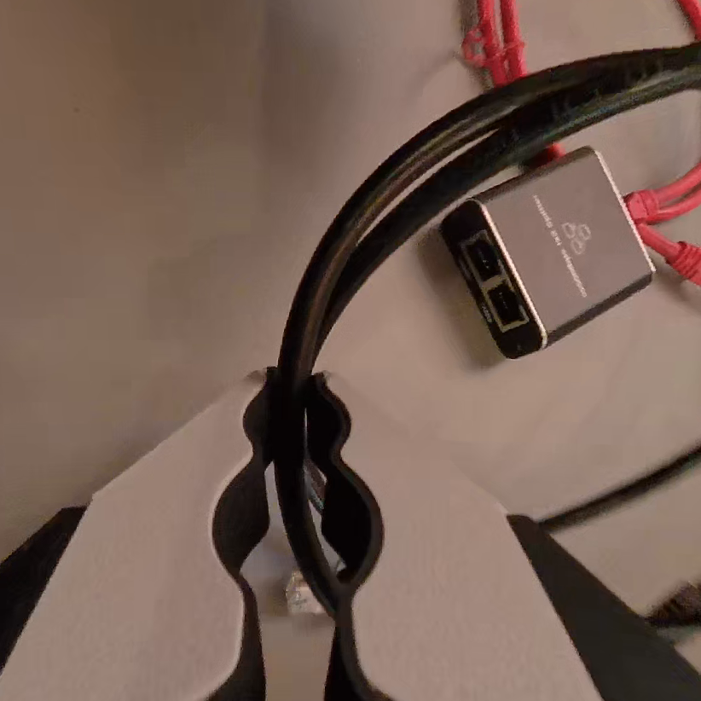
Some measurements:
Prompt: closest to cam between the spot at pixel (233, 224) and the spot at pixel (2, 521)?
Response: The spot at pixel (2, 521)

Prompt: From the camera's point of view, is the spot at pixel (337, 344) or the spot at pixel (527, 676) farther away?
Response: The spot at pixel (337, 344)

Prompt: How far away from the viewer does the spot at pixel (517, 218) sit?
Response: 0.229 meters

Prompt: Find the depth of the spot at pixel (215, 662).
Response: 0.068 meters

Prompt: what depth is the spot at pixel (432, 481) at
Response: 0.101 meters

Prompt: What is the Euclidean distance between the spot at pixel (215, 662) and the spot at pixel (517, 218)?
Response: 0.188 meters

